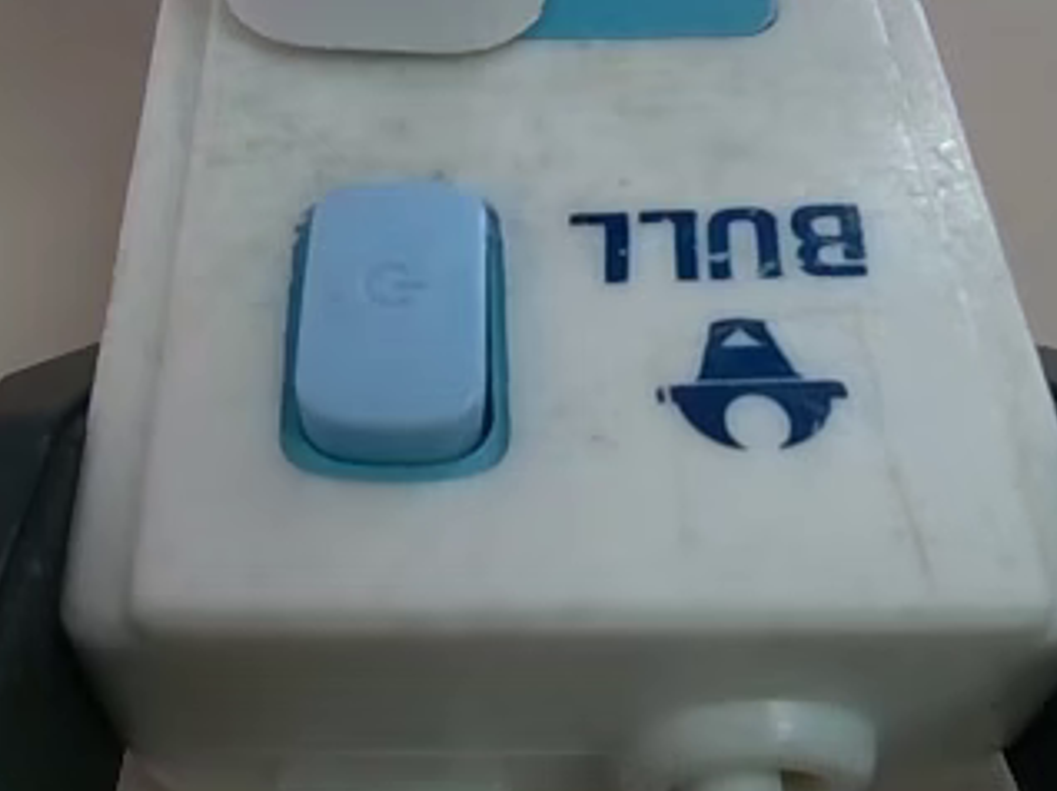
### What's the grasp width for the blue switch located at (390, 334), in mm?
13 millimeters

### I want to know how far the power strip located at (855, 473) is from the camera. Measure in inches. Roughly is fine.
3 inches

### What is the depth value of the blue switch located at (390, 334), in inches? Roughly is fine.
3 inches

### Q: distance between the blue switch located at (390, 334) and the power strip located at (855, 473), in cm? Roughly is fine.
3 centimeters

